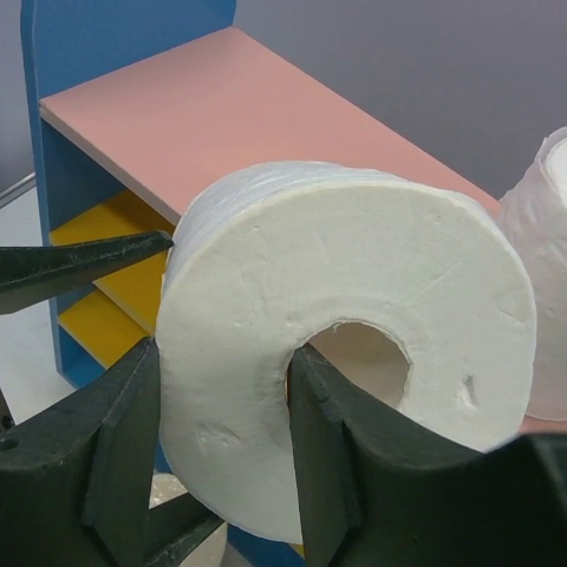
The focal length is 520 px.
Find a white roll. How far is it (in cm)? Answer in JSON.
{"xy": [323, 245], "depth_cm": 12.5}
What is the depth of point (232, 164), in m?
0.34
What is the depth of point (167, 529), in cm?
16.7
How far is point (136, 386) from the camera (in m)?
0.10
